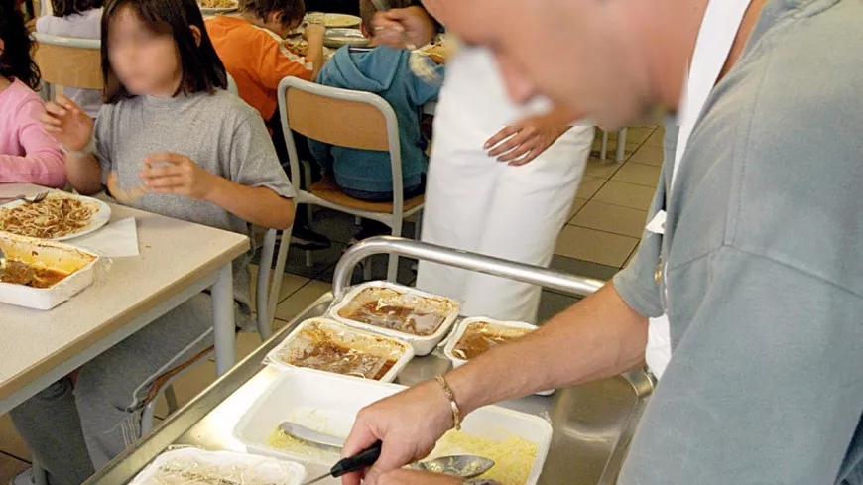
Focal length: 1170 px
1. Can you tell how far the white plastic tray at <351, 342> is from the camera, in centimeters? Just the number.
188.2
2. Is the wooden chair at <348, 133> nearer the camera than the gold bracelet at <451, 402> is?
No.
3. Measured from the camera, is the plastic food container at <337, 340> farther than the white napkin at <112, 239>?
No.
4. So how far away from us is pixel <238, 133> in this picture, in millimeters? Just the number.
2460
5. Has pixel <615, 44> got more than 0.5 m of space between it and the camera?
Yes.
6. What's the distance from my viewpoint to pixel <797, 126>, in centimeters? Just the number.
114.9
